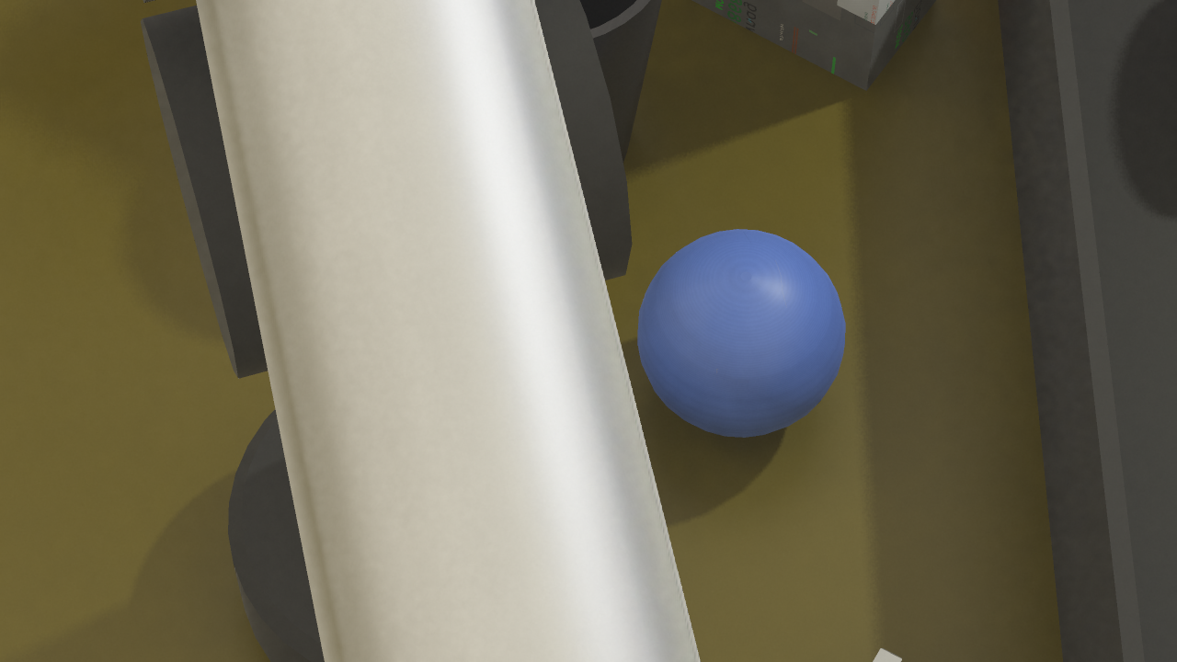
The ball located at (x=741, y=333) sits 714 millimetres from the camera.
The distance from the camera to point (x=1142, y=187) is 799 millimetres.
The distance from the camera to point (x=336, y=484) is 437 millimetres.
